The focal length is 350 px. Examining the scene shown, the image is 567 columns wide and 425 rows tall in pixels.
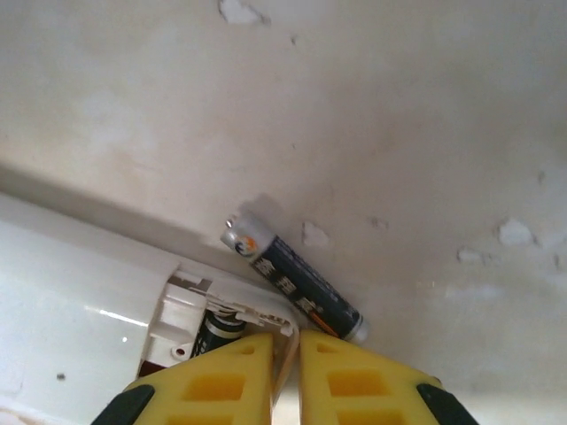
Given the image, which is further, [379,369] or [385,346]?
[385,346]

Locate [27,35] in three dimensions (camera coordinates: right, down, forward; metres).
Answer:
(-0.060, -0.043, 0.082)

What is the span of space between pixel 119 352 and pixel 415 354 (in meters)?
0.075

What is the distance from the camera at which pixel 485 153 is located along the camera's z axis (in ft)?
0.258

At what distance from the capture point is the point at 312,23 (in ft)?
0.247

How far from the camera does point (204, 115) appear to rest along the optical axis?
0.082 metres

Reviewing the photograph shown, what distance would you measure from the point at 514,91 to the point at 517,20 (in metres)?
0.014

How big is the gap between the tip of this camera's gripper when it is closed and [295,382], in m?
0.013

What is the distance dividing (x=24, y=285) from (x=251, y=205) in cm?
5.4

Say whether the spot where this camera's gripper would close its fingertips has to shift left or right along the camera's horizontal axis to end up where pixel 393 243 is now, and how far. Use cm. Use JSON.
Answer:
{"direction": "right", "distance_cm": 2.6}

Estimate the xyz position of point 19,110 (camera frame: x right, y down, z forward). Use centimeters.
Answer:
(-6.6, -2.7, 8.6)

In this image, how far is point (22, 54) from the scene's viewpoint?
0.083 meters

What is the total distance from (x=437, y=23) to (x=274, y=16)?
0.035m

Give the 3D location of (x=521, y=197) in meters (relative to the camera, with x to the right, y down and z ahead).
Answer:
(0.055, -0.004, 0.080)

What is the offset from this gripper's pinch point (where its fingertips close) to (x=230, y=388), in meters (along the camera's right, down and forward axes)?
(-0.011, 0.000, -0.023)

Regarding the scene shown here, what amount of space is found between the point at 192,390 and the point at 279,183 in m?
0.048

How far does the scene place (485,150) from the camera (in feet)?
0.257

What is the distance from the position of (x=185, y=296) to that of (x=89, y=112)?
0.167ft

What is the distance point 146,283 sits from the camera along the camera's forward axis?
0.077m

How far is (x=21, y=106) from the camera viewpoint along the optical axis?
0.282 feet

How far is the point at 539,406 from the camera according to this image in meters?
0.093

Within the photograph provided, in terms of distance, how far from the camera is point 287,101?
80 mm
